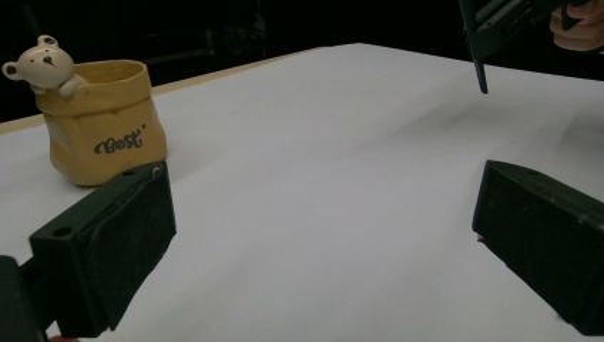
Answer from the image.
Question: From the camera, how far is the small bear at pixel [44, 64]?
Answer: 18.5 cm

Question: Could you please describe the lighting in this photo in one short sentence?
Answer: The lighting is rather dim, with a very dark background.

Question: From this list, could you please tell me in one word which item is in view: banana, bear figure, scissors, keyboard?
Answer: Bear

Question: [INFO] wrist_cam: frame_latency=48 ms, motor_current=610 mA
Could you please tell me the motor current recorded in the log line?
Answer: 610 mA

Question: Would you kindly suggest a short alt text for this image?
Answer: Bear-decorated pot on a white table, seen between gripper jaws

